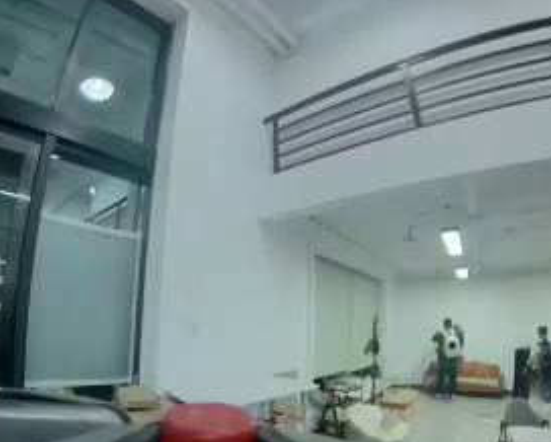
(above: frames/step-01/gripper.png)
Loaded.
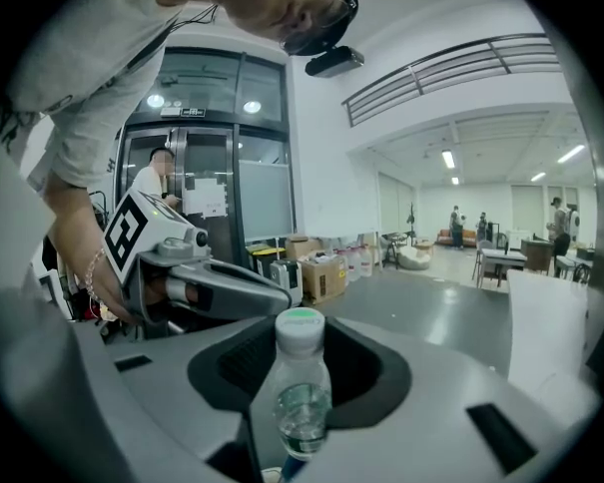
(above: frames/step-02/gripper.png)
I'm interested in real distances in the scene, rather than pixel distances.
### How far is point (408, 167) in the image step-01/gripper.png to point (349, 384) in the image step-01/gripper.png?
3.31 metres

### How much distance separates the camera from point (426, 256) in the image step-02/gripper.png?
3.22 metres

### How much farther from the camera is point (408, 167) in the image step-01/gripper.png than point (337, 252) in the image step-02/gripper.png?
0.36 metres

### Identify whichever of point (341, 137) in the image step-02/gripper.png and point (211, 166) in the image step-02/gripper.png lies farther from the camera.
point (341, 137) in the image step-02/gripper.png

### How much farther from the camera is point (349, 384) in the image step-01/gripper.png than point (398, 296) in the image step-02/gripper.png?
2.59 metres

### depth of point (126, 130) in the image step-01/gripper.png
2.57 metres

